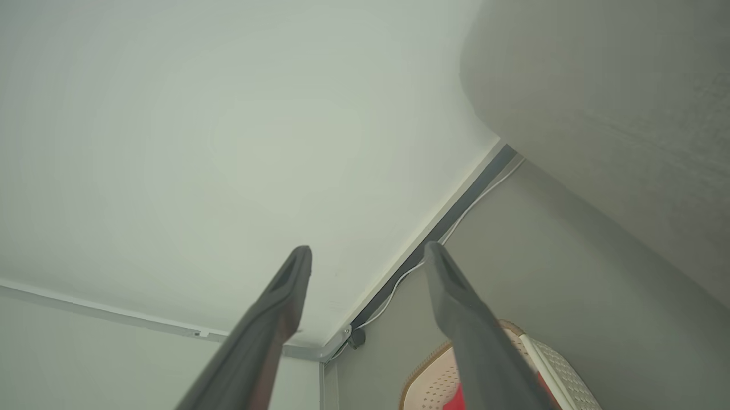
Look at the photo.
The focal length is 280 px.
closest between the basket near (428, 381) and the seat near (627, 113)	the seat
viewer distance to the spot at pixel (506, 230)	64.3 cm
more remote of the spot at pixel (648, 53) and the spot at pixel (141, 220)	the spot at pixel (141, 220)
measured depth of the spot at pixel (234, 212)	68.9 cm
